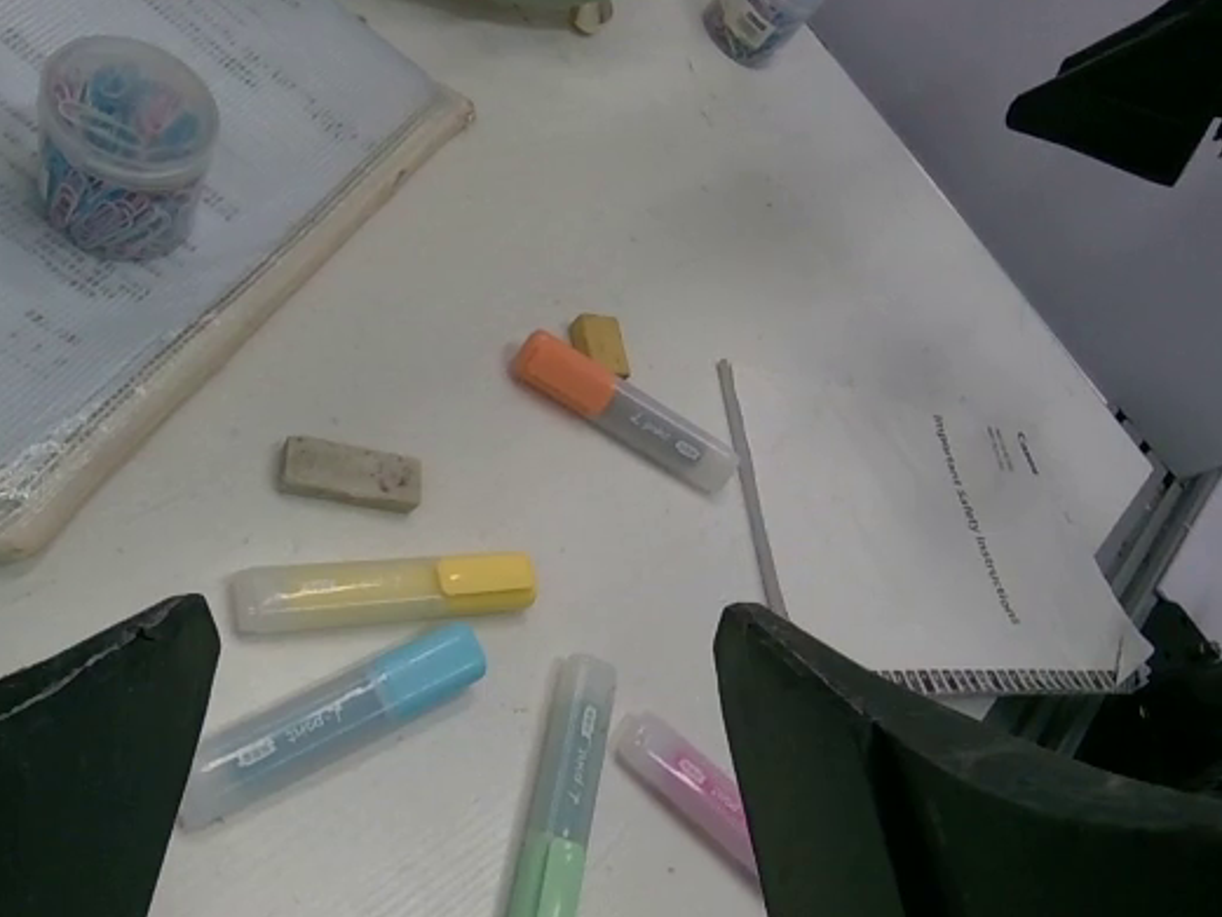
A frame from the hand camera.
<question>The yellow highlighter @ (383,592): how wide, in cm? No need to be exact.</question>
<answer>about 2 centimeters</answer>
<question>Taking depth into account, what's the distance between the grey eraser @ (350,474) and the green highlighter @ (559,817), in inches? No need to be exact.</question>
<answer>about 6 inches</answer>
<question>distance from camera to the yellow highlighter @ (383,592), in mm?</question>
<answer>about 338 millimeters</answer>
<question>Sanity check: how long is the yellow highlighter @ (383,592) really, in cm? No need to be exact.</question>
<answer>about 12 centimeters</answer>
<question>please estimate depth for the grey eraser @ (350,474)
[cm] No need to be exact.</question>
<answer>about 35 centimeters</answer>
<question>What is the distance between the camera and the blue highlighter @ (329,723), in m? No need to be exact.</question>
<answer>about 0.31 meters</answer>
